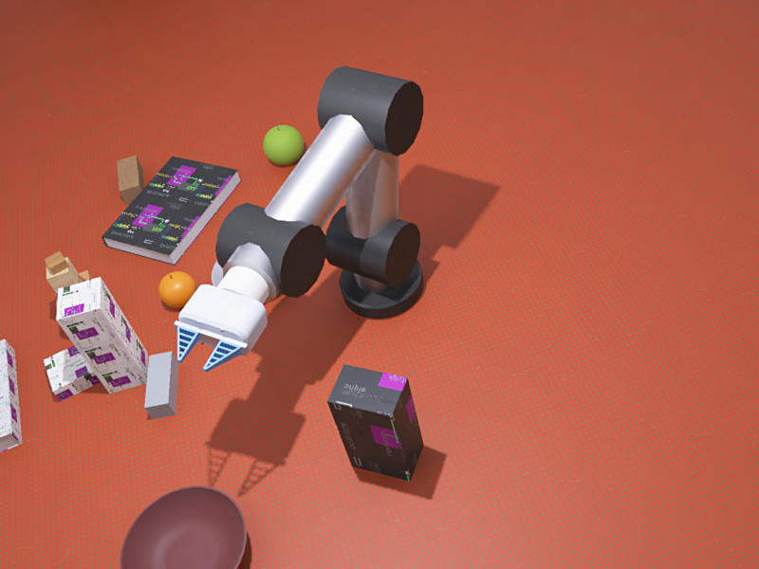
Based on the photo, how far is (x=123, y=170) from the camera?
5.606 ft

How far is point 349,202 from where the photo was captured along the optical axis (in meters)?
1.280

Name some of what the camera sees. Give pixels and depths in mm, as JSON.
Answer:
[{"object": "block", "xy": [161, 385], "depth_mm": 1324}, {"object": "book", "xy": [172, 210], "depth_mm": 1613}]

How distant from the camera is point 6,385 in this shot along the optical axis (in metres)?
1.378

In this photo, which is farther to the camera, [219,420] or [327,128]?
[219,420]

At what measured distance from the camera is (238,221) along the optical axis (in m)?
1.161

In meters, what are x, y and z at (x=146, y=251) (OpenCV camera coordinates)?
(-0.439, -0.062, 1.564)

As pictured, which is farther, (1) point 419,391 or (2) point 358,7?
(2) point 358,7

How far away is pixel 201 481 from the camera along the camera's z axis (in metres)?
1.236

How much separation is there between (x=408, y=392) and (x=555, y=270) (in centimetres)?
42.3

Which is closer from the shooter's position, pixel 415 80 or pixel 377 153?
pixel 377 153

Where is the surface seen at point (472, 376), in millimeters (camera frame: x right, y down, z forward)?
(143, 141, 1281)

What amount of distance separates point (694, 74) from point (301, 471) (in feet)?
3.672

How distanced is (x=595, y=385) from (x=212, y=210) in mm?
809

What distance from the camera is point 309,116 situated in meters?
1.789

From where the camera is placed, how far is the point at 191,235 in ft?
5.177

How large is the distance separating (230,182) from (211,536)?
2.426ft

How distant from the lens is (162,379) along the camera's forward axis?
133.1cm
